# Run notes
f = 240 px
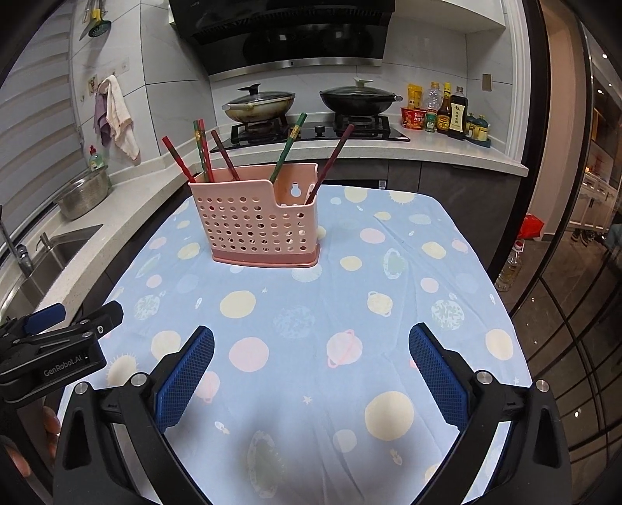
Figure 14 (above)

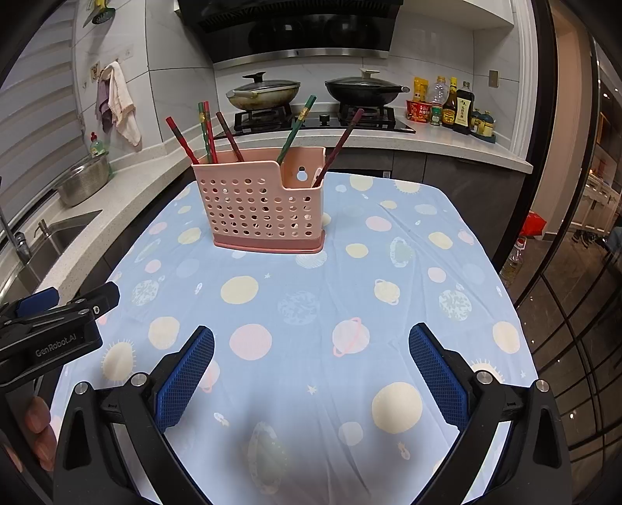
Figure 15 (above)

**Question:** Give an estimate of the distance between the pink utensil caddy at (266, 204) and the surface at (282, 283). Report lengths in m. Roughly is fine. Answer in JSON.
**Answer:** {"answer_m": 0.11}

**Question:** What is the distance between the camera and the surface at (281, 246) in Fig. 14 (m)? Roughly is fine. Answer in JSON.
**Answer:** {"answer_m": 0.35}

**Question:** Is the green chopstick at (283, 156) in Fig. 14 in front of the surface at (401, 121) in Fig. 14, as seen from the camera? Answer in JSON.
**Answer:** {"answer": true}

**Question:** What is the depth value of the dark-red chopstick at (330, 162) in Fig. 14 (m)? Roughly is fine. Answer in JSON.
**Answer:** {"answer_m": 0.31}

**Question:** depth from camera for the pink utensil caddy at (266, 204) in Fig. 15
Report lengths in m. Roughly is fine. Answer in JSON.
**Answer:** {"answer_m": 0.31}

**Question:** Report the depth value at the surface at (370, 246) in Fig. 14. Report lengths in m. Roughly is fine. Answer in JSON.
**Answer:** {"answer_m": 0.40}

